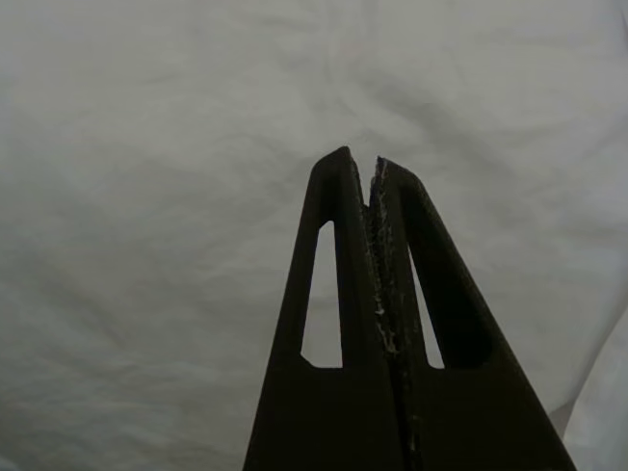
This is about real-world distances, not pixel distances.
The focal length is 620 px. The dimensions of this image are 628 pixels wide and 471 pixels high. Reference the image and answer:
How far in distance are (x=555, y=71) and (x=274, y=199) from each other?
15.7cm

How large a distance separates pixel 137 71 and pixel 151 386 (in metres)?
0.178

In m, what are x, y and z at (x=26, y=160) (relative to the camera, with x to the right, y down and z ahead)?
(-0.143, -0.038, 0.310)

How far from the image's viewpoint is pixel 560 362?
33.2cm

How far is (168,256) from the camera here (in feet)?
1.067

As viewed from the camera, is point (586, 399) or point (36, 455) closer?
point (586, 399)

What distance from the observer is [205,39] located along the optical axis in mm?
317

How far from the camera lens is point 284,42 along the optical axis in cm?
31.7

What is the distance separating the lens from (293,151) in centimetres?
31.2

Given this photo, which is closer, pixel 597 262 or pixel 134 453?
pixel 597 262

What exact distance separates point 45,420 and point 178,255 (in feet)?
0.497

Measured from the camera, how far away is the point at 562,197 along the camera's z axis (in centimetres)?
31.1

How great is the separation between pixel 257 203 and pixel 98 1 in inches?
5.30

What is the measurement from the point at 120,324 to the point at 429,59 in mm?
217

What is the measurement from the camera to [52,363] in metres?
0.364

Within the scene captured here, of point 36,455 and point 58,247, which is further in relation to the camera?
point 36,455

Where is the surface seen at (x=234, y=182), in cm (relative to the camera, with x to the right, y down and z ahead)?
(-4.0, -2.7, 31.3)

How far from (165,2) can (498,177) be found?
0.638 feet

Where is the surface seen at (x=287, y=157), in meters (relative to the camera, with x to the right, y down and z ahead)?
(-0.013, -0.039, 0.313)

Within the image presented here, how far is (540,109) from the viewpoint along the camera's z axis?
309 mm

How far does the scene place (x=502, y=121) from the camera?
1.012 feet
